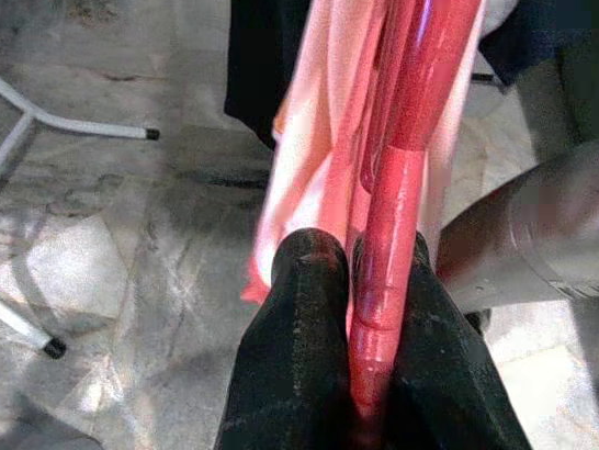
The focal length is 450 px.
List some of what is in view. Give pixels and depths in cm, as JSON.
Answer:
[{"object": "pink bar", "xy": [398, 210], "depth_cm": 5.9}]

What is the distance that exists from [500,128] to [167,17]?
92.7 cm

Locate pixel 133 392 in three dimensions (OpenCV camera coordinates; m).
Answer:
(-0.272, 0.275, 0.744)

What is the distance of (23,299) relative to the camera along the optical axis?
81.9 centimetres

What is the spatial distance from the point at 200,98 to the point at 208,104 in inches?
1.27

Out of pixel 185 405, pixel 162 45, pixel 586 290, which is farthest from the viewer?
pixel 162 45

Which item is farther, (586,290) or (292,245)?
(586,290)

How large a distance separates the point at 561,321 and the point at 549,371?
0.105m

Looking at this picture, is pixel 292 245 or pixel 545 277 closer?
pixel 292 245

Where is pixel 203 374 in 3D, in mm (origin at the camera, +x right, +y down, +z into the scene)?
(-160, 252, 760)

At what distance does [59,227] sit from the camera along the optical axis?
0.892 metres

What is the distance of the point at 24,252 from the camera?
2.838 ft

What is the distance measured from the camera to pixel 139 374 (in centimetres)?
75.8

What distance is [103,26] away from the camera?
3.950 feet

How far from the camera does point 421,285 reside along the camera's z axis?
0.230 feet

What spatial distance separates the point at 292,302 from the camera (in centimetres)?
6.7

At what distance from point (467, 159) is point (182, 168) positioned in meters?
0.629

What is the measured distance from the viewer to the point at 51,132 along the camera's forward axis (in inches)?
39.66
